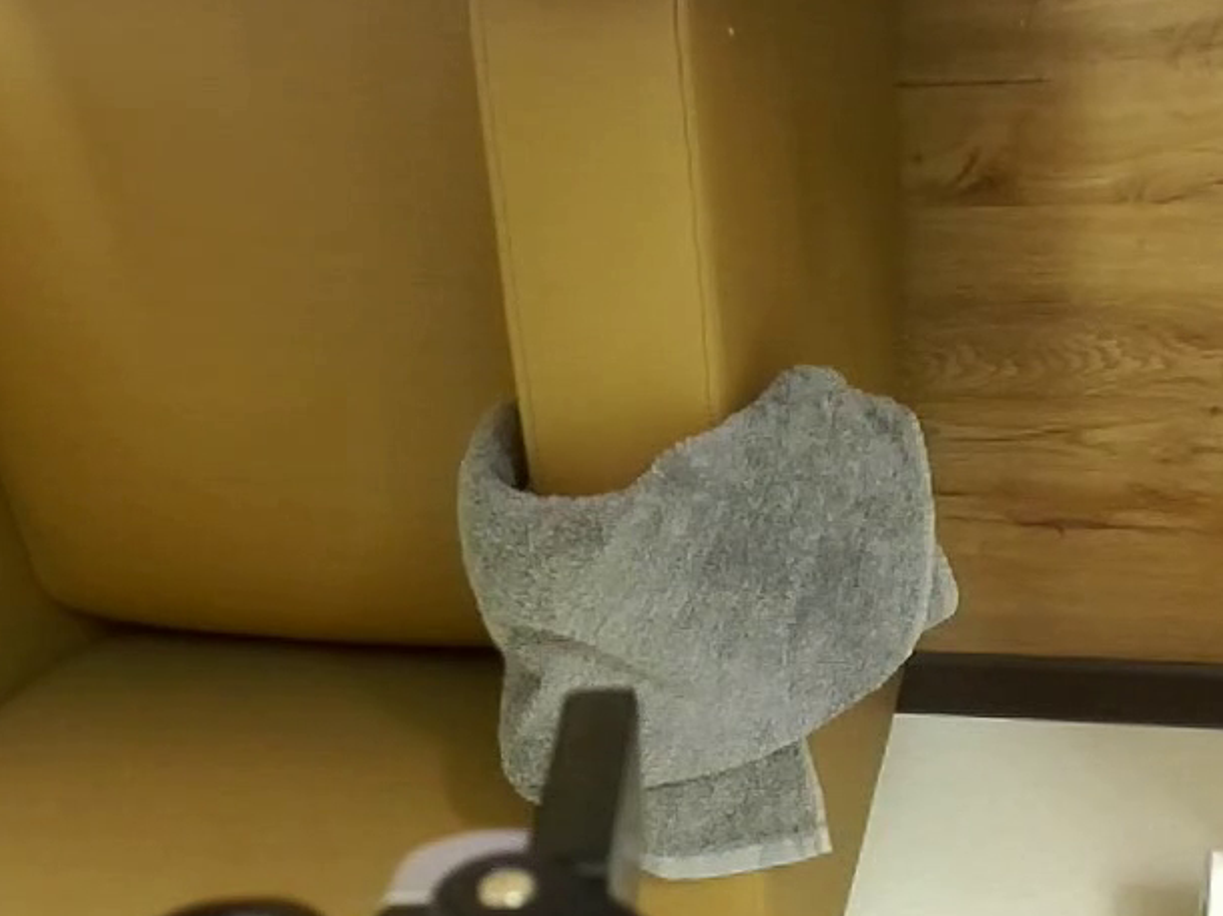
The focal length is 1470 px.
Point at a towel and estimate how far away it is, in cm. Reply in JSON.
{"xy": [732, 588], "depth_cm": 74.3}
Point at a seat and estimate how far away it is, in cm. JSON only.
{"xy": [47, 247], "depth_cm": 104.7}
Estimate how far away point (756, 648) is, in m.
0.766
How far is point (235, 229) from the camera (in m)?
1.004
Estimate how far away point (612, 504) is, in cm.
70.1
